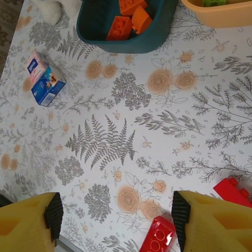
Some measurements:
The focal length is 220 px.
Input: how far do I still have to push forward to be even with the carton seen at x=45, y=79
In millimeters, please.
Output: 389 mm.
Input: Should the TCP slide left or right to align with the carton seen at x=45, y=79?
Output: Left.
